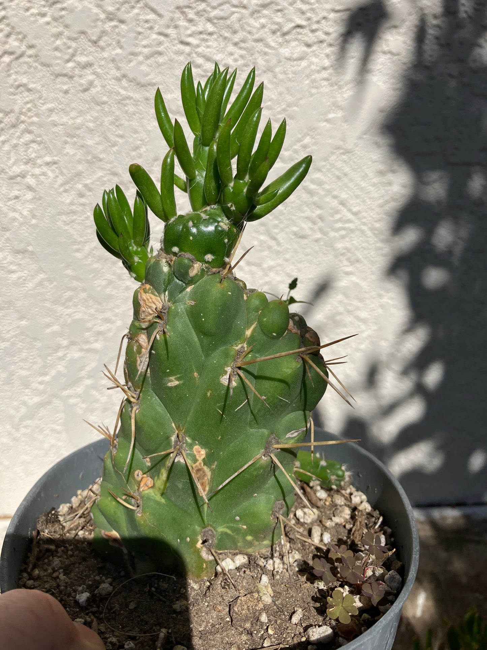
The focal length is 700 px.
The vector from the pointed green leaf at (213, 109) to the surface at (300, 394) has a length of 10.4 centimetres.
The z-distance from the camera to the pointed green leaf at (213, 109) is 23.8 centimetres.
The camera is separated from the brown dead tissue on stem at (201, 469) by 25.4 centimetres.
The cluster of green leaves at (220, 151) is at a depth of 23.2 centimetres.
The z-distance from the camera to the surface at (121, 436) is 26.7 centimetres.
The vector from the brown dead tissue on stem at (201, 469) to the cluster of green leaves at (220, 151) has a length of 11.2 centimetres.
